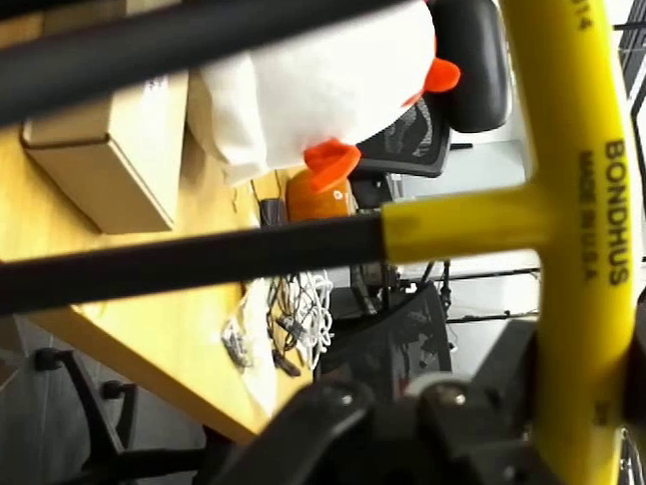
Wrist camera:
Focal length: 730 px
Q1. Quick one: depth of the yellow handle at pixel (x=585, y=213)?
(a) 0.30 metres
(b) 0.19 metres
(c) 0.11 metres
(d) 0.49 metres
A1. c

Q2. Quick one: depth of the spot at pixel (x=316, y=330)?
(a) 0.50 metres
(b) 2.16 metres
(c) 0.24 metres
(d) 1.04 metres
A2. d

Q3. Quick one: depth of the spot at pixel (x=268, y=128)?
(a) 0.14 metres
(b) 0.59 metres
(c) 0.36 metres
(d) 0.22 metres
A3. b

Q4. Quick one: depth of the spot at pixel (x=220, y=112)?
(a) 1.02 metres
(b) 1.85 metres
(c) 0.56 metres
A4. c

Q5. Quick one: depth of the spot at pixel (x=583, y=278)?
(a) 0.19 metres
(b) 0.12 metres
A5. b

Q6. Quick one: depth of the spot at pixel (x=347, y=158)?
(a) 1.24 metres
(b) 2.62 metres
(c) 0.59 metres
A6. c

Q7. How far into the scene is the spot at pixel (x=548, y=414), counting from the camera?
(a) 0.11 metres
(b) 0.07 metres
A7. a

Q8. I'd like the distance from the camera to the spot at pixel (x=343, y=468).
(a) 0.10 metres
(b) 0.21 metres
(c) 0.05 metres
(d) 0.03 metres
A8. a

